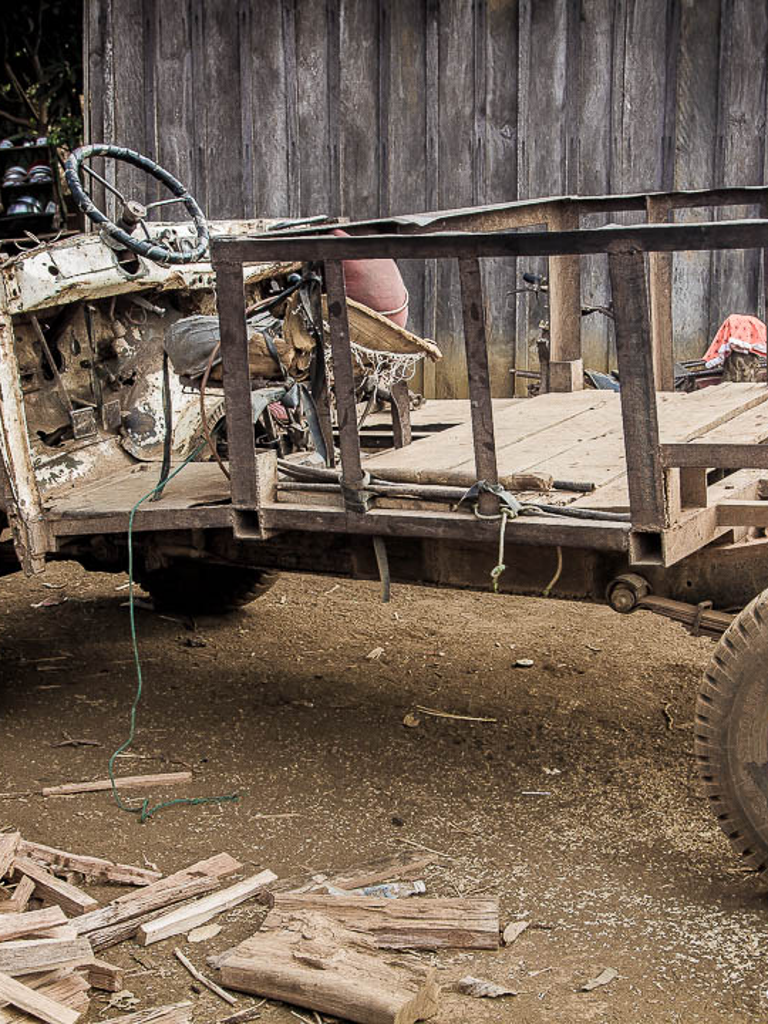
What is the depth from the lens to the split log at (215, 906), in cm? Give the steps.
Edges: (136, 941), (278, 877)
True size across the view ≈ 44.6 cm
Size in pixels = sqrt((278 - 136)^2 + (941 - 877)^2) = 156 px
Focal length ≈ 1360 px
Distance = focal length * true size / size in pixels = 1360 * 44.6 / 156 = 388.8 cm
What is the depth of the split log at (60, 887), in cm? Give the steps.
Edges: (12, 862), (91, 911)
True size across the view ≈ 27.3 cm
Size in pixels = sqrt((91 - 12)^2 + (911 - 862)^2) = 93 px
Distance = focal length * true size / size in pixels = 1360 * 27.3 / 93 = 399.2 cm
